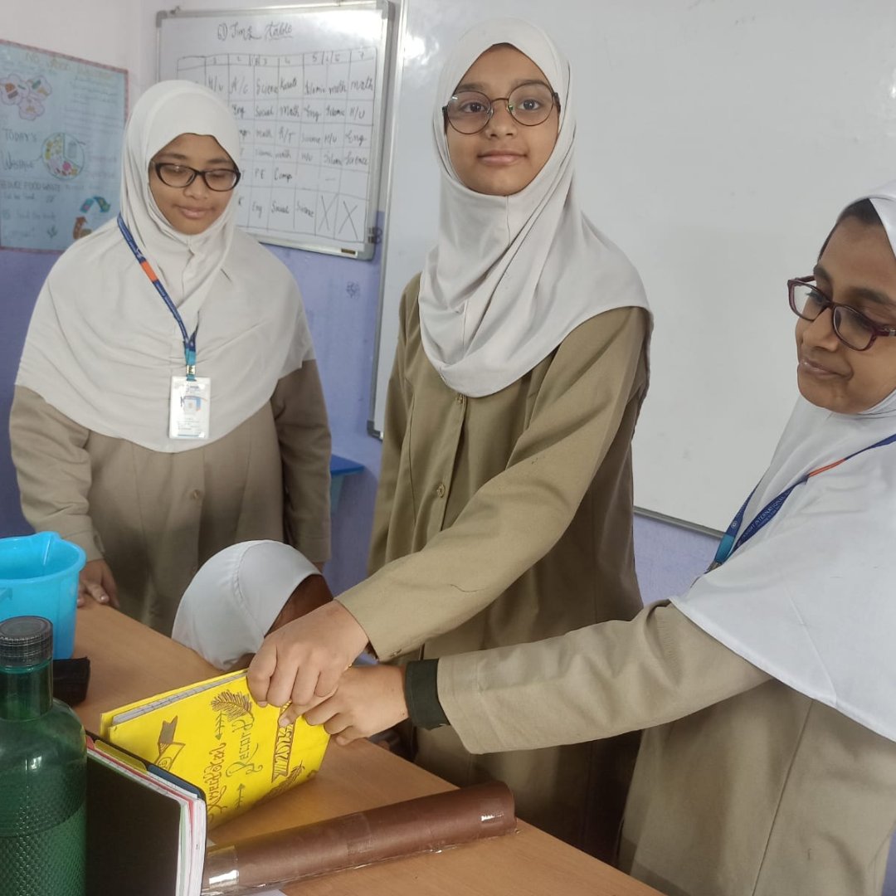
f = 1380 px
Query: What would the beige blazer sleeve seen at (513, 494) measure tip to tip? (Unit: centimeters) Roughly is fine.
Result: Roughly 46 centimeters
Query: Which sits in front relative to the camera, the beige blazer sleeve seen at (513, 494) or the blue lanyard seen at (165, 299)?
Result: The beige blazer sleeve
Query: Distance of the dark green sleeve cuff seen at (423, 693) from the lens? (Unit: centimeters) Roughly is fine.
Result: Roughly 134 centimeters
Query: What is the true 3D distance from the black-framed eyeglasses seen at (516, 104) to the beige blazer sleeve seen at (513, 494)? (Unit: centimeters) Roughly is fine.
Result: Roughly 46 centimeters
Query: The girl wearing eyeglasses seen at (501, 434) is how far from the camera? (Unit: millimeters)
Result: Roughly 1603 millimeters
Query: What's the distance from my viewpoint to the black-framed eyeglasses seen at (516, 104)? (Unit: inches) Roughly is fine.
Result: Roughly 63 inches
